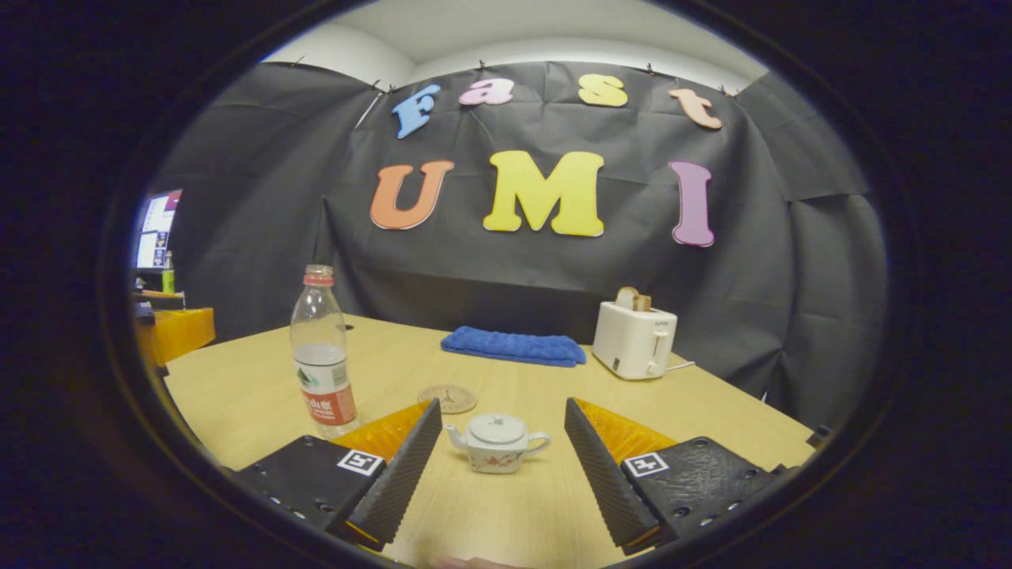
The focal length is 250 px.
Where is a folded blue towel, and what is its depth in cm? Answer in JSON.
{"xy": [515, 347], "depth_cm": 64.2}
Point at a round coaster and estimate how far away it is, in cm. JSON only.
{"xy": [447, 398], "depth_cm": 35.8}
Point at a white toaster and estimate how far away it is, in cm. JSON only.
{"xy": [636, 338], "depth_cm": 46.5}
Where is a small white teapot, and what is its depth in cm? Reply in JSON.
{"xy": [496, 443], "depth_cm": 19.3}
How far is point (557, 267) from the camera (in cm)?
71.0
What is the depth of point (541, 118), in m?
0.70
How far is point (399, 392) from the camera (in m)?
0.36
